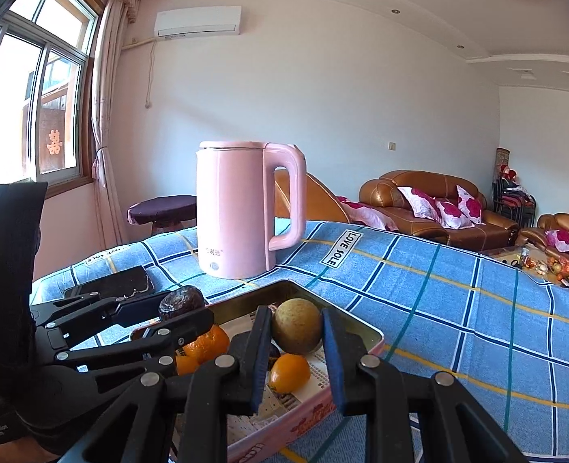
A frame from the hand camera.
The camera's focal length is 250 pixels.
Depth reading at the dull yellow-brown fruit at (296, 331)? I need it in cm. Maybe 10 cm.
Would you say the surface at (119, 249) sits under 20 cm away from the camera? No.
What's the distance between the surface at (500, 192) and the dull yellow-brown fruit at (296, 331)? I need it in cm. roughly 415 cm
